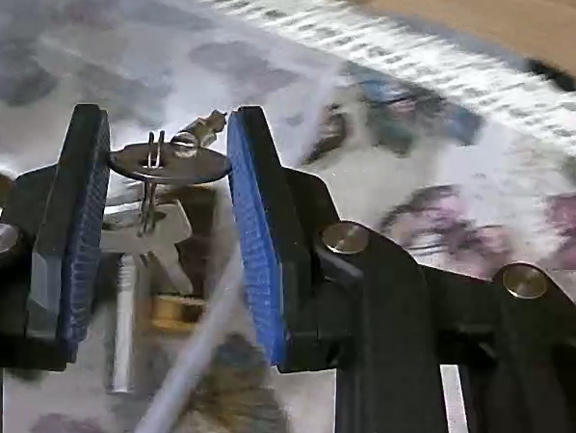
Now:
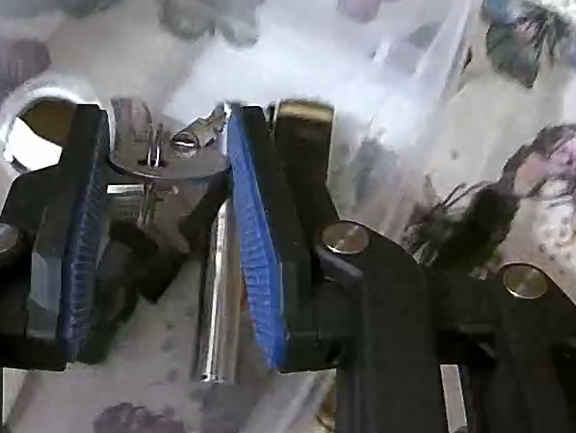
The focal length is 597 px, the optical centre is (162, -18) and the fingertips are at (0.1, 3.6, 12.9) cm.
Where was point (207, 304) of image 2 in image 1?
[117, 333]
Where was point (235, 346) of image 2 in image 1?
[146, 365]
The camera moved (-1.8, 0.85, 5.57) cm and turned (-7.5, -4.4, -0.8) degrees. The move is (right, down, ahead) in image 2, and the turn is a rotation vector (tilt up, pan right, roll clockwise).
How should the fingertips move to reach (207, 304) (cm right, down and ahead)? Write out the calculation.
Same point in image 1: (117, 333)
Lens distortion: too large to triangulate
Depth ~ 17.3 cm
Right of the camera ~ 1.5 cm
Down from the camera ~ 10.4 cm
Offset = (right, down, depth) - fingertips = (1.5, 10.4, 17.3) - (0.1, 3.6, 12.9) = (1.4, 6.8, 4.4) cm
Between the fingers? no
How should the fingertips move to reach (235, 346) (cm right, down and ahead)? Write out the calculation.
Same point in image 1: (146, 365)
Lens distortion: too large to triangulate
Depth ~ 16.5 cm
Right of the camera ~ 2.3 cm
Down from the camera ~ 11.7 cm
Offset = (right, down, depth) - fingertips = (2.3, 11.7, 16.5) - (0.1, 3.6, 12.9) = (2.2, 8.1, 3.6) cm
Between the fingers? no
